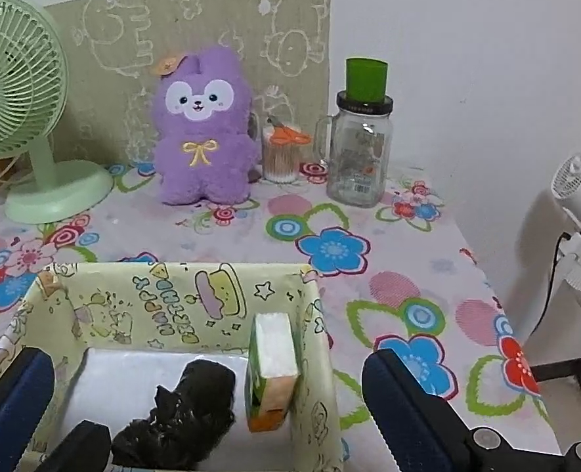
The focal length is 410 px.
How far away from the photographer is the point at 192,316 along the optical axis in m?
0.282

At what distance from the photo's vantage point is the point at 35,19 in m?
0.317

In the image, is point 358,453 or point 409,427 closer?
point 409,427

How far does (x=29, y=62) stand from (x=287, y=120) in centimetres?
38.5

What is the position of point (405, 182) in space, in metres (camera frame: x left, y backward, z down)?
(-0.179, -0.603, -0.081)

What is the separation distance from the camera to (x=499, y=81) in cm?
58.5

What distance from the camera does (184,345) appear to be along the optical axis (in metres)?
0.296

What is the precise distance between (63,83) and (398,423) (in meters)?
0.453

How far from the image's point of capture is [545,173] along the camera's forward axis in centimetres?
68.3

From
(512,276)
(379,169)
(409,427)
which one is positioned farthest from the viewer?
(512,276)

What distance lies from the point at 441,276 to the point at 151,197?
0.389 meters

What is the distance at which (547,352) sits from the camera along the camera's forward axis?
105.2cm

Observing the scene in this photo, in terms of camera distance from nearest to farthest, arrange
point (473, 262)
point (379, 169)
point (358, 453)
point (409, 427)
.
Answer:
point (409, 427) < point (358, 453) < point (473, 262) < point (379, 169)

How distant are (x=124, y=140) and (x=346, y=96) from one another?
366mm

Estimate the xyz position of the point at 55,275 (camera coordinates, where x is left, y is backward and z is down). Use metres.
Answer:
(0.168, -0.255, 0.029)

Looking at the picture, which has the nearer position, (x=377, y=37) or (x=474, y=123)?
(x=377, y=37)

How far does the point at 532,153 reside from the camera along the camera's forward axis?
65.9cm

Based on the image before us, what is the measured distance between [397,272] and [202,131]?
11.41 inches

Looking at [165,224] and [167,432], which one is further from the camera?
[165,224]

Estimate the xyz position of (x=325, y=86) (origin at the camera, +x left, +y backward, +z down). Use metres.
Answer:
(-0.059, -0.587, -0.226)

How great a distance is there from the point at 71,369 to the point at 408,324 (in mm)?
297

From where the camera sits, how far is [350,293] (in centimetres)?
39.6

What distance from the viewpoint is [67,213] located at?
0.486 m
